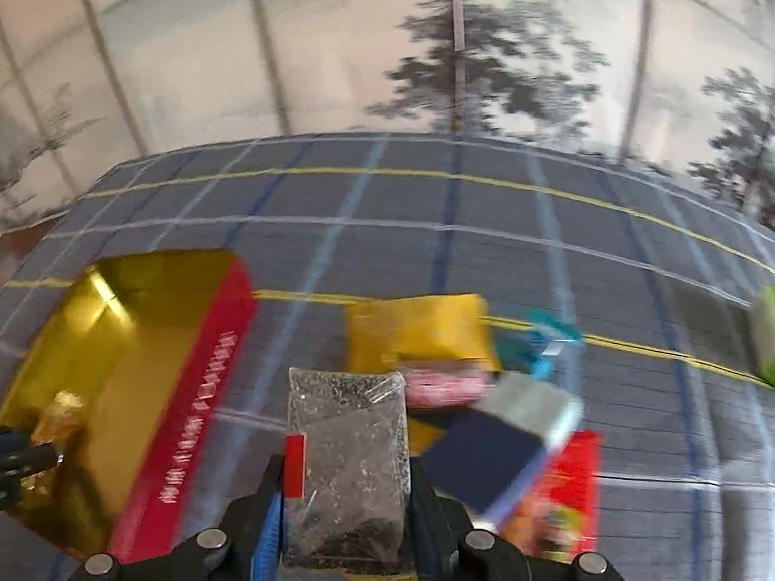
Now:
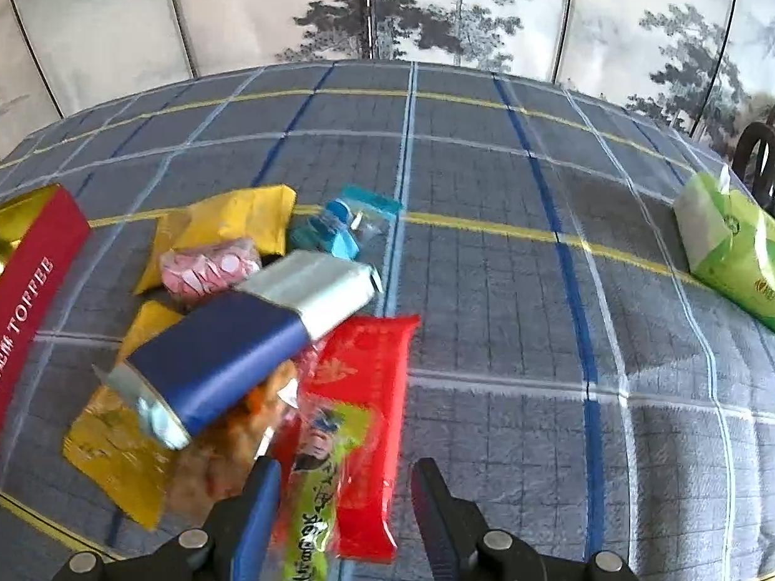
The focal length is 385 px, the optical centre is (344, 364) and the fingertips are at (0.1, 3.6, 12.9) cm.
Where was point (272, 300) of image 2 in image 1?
[516, 424]
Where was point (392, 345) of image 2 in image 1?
[585, 456]
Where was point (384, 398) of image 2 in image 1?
[585, 497]
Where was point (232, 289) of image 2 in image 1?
[469, 406]
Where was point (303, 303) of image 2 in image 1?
[542, 430]
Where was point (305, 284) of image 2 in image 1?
[538, 412]
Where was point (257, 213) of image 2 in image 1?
[463, 325]
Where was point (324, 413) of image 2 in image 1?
[553, 511]
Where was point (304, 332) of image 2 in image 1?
[545, 454]
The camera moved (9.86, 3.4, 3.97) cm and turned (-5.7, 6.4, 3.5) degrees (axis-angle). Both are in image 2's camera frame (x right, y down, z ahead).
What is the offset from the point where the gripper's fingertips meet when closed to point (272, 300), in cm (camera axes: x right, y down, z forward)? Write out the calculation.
Same point in image 1: (516, 424)
Lens distortion: too large to triangulate
Depth by eye ~ 15.2 cm
Right of the camera = (x - centre x) * depth / focal length = (272 - 344) * 15.2 / 385 = -2.8 cm
Down from the camera = (y - centre y) * depth / focal length = (300 - 364) * 15.2 / 385 = -2.5 cm
Offset = (right, down, depth) - fingertips = (-2.8, -2.5, 15.2) - (0.1, 3.6, 12.9) = (-2.9, -6.1, 2.3) cm
Would closing now pinch that exact spot? no
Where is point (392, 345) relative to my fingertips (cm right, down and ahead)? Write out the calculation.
Same point in image 1: (585, 456)
Lens distortion: too large to triangulate
Depth by eye ~ 16.3 cm
Right of the camera = (x - centre x) * depth / focal length = (392 - 344) * 16.3 / 385 = 2.0 cm
Down from the camera = (y - centre y) * depth / focal length = (345 - 364) * 16.3 / 385 = -0.8 cm
Offset = (right, down, depth) - fingertips = (2.0, -0.8, 16.3) - (0.1, 3.6, 12.9) = (1.9, -4.4, 3.4) cm
Would closing now pinch that exact spot? no
